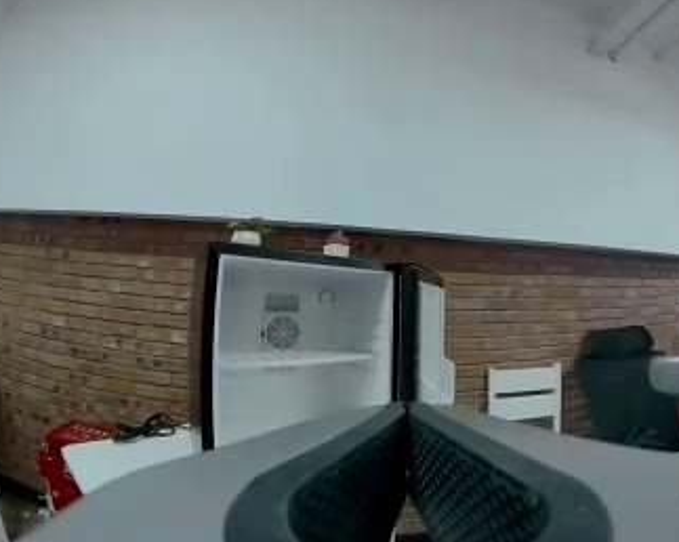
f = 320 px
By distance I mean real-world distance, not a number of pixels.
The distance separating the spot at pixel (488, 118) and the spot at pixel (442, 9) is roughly 0.74 m.
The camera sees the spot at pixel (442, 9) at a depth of 1.36 m.
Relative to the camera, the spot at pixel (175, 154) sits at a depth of 1.22 m.
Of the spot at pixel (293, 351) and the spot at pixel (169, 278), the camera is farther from the spot at pixel (169, 278).
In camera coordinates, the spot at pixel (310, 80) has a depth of 1.28 m.
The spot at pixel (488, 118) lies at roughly 1.29 m from the camera.
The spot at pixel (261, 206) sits 1.22 m from the camera.
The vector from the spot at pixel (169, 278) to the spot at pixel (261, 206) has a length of 0.49 m.
